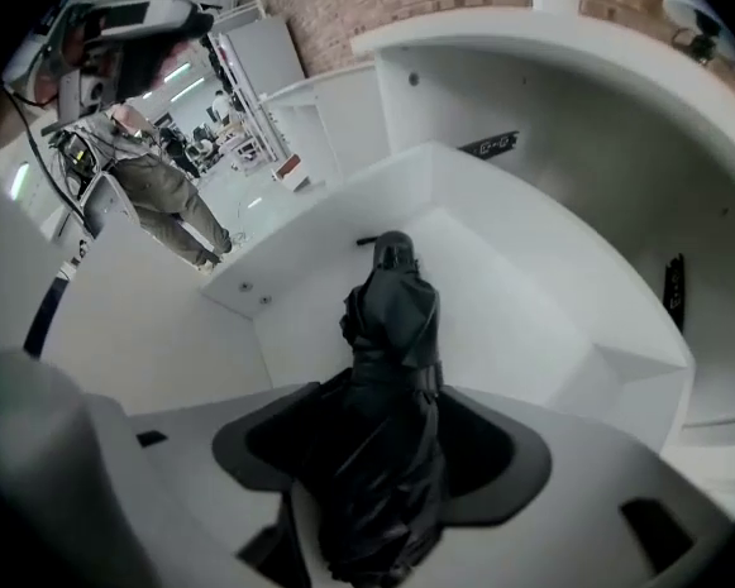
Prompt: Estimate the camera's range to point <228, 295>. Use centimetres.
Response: 18.1 centimetres or so.

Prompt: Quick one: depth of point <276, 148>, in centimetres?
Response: It's about 172.7 centimetres away.

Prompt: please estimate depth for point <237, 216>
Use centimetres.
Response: Approximately 167.8 centimetres.

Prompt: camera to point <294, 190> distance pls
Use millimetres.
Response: Estimated at 1446 millimetres.

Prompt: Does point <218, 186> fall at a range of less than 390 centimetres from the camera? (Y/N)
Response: Y.

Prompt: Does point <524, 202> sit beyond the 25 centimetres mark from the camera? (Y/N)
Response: N.

